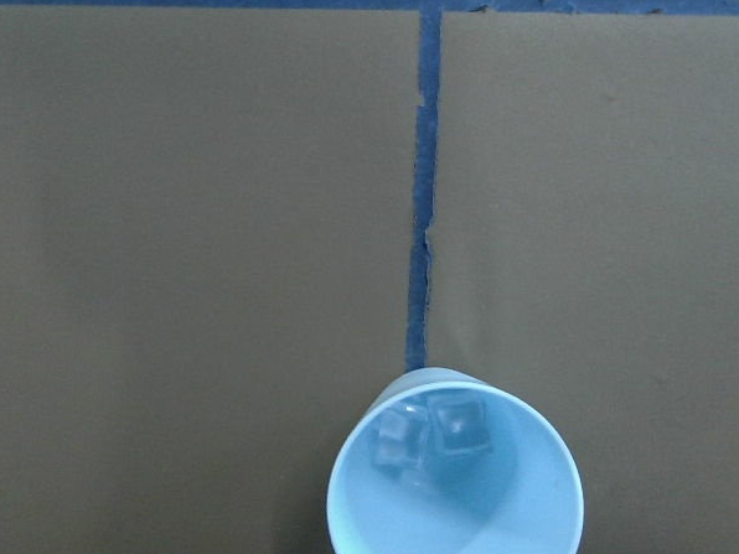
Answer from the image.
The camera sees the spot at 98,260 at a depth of 26 cm.
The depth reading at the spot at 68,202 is 26 cm.
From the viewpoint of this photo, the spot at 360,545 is 20 cm away.
